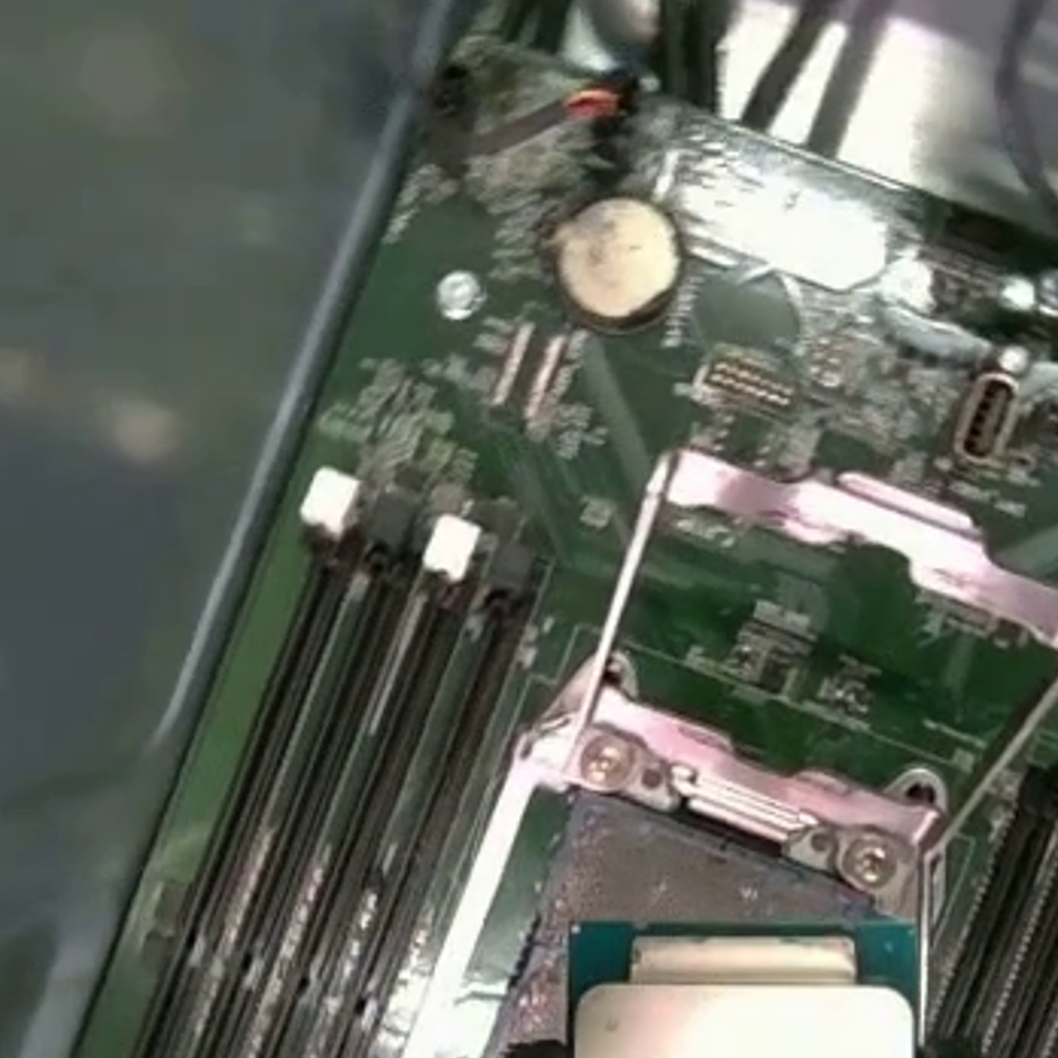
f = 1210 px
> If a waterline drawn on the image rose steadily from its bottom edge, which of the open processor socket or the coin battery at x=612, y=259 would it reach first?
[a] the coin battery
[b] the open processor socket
b
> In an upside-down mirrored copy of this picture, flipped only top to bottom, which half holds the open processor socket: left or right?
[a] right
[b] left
a
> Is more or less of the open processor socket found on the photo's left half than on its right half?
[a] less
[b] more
a
